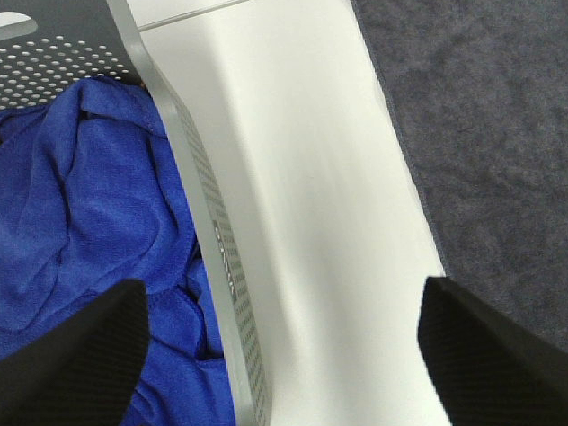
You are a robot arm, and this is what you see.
Prompt: how far away is the blue cloth @ [78, 204] from the camera in this shot
Spell it out.
Response: Thirteen inches.

Prompt: How far off is point [173, 210] from whoever took this picture? Spell it out.
Response: Thirteen inches.

Prompt: Point [343, 29]: more than 23 inches from the lens or not?
Response: No.

Prompt: Can you see whether point [546, 21] or the basket wall @ [213, 249] is farther from the camera?
Response: Point [546, 21].

Prompt: Distance of point [410, 72] from camera < 30 inches?
Response: Yes.

